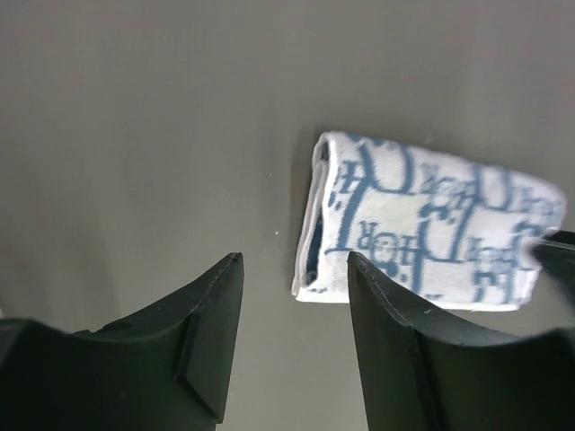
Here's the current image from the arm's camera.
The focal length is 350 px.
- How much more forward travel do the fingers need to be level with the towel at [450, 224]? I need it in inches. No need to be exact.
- It's 4 in.
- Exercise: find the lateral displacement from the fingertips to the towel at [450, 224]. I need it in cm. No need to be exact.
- I'd say 13 cm to the right.
